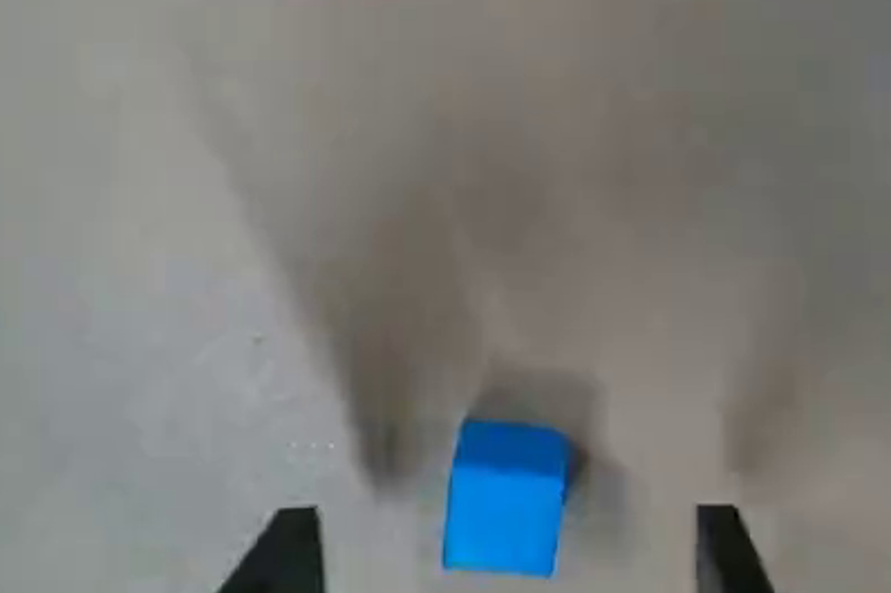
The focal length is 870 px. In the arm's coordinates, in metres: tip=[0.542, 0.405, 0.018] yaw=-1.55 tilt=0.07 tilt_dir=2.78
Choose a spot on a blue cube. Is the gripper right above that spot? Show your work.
Blue cube: pixel (511, 466)
Going straight down, the gripper lands at: (515, 528)
Offset right in the image ≈ 0.000 m
Offset up in the image ≈ 0.013 m
Image right, in the arm's axes = (cos(yaw), sin(yaw)) = (cos(-1.55), sin(-1.55)) = (0.021, -1.000)
Image up, in the arm's axes = (-sin(yaw), cos(yaw)) = (1.000, 0.021)
Move = offset right * image right + offset up * image up = 0.000 * (0.021, -1.000) + 0.013 * (1.000, 0.021) = (0.013, 0.000) m
Target = tip + move = (0.542, 0.405) + (0.013, 0.000) = (0.555, 0.405) m
Length of the move = sqrt(0.013^2 + 0.000^2) = 0.013 m
Lined up (within 0.02 m)? 0.013 < 0.02, so yes
